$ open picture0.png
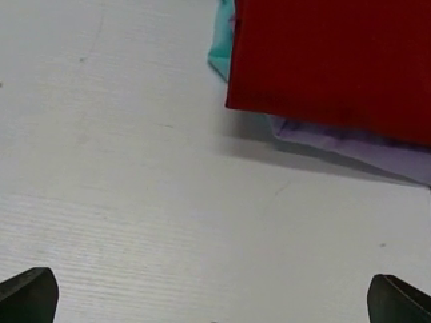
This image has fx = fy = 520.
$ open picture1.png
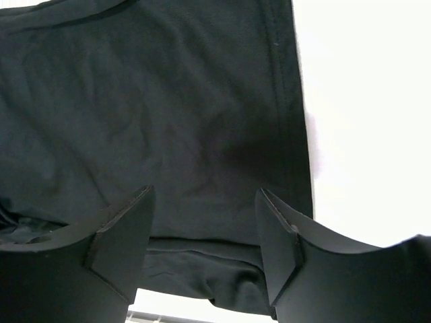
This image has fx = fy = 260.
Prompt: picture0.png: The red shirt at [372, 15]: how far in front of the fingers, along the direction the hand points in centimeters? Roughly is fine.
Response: 32 centimetres

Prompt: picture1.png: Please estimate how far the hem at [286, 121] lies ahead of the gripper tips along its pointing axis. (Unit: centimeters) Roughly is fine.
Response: 6 centimetres

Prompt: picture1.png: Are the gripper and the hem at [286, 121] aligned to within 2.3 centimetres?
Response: No

